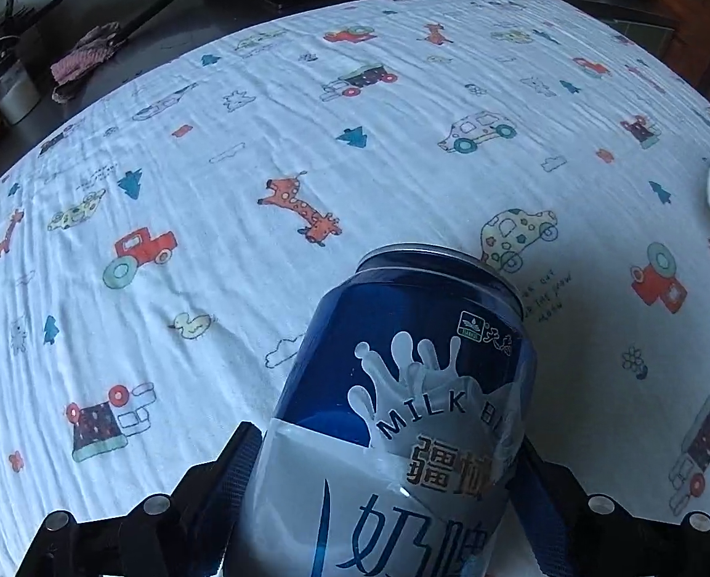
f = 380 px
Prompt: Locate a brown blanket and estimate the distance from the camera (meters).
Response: not visible

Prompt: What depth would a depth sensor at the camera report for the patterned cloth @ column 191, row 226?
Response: about 0.175 metres

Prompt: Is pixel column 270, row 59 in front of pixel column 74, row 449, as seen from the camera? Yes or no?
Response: no

